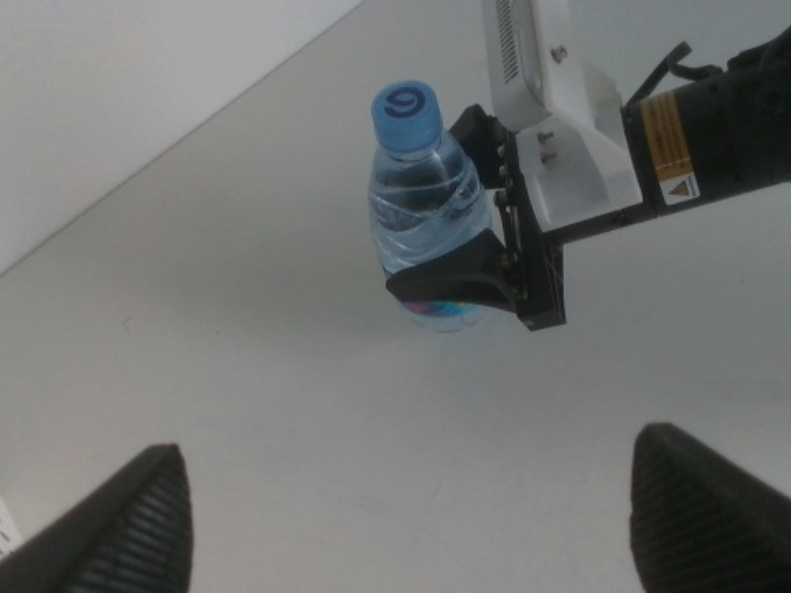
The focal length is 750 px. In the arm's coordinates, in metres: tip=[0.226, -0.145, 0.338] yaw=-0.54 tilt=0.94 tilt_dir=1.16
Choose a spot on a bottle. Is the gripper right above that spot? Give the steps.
Bottle: at (425, 188)
Spot straight below the gripper: below the image
Error right in the image ≈ -0.015 m
Error up in the image ≈ 0.195 m
Image right, in the arm's axes = (cos(yaw), sin(yaw)) = (cos(-0.54), sin(-0.54)) = (0.858, -0.514)
Image up, in the arm's axes = (-sin(yaw), cos(yaw)) = (0.514, 0.858)
Move = error right * image right + error up * image up = -0.015 * (0.858, -0.514) + 0.195 * (0.514, 0.858) = (0.087, 0.175) m
Goal = tip + move = (0.226, -0.145) + (0.087, 0.175) = (0.313, 0.030) m
Distance to move = sqrt(0.087^2 + 0.175^2) = 0.195 m
Lined up (within 0.02 m)? 0.195 >= 0.02, so no
